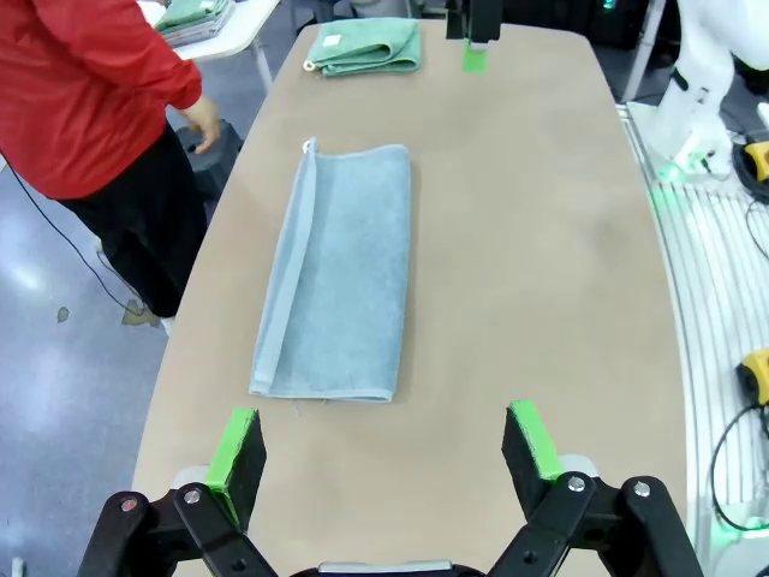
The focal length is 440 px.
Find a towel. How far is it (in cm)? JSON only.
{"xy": [329, 337], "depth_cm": 46.6}
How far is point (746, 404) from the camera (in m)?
0.498
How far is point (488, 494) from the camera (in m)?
0.376
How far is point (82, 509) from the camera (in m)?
1.203
